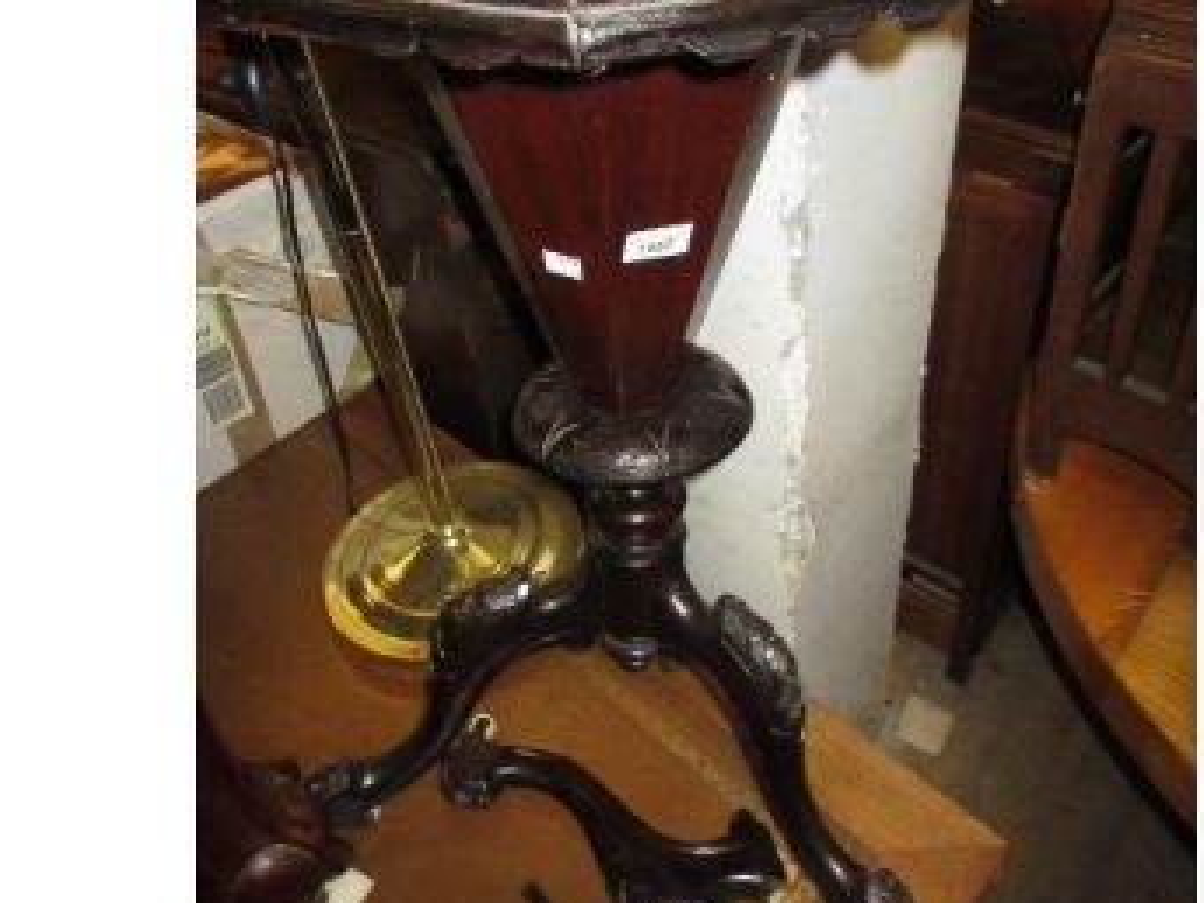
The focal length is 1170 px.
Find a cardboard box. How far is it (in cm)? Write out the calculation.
Pixel: (264, 327)
Edges: (232, 131), (257, 453)
Size in the image = √((257 - 232)² + (453 - 131)²) = 323 px
True size ≈ 36.5 cm
Depth = focal length · true size / size in the image = 1170 · 36.5 / 323 = 132.2 cm
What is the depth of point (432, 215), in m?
1.253
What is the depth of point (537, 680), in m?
1.178
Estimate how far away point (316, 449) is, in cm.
143.1
